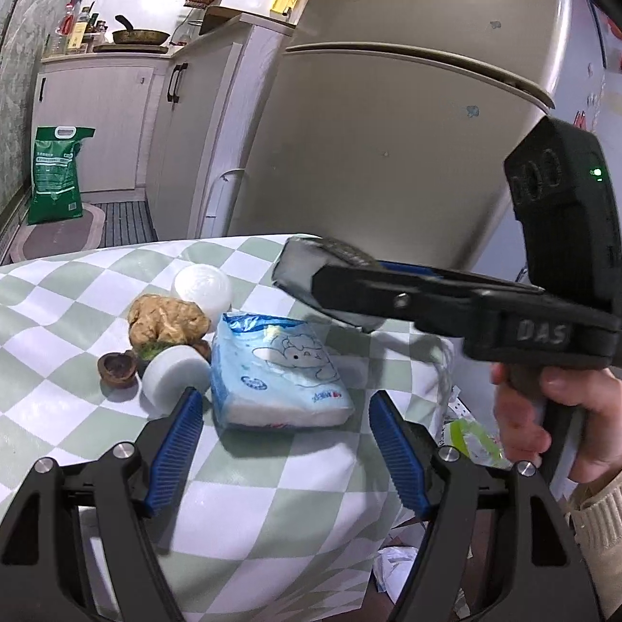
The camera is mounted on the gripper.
Horizontal position check: is the beige fridge seen at (383,134) right or left of the light blue tissue pack in the image? -> right
Judging by the image, which way, down or up, should the beige fridge seen at (383,134) go to reach the white cup? -> down
Where the green sack is the reference, is the white cup right or left of it in the photo? -> right
Which is it for the light blue tissue pack to reach the white cup: farther from the camera, or closer to it? -> farther
